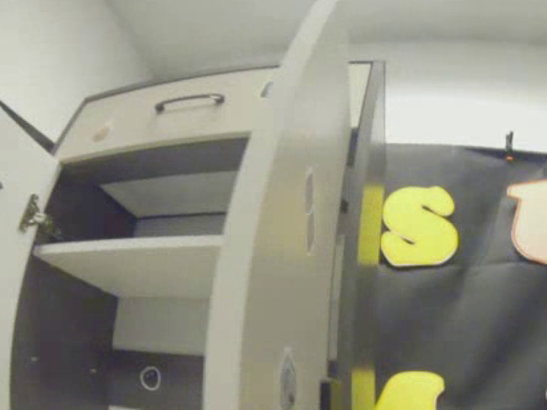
The surface at x=195, y=201 from the surface at x=509, y=162, distance? Answer: About 79.3cm
What's the depth to the surface at x=109, y=284? Answer: About 73.3cm
Of the two, the surface at x=509, y=162 and the surface at x=195, y=201, which one is farther back? Answer: The surface at x=509, y=162
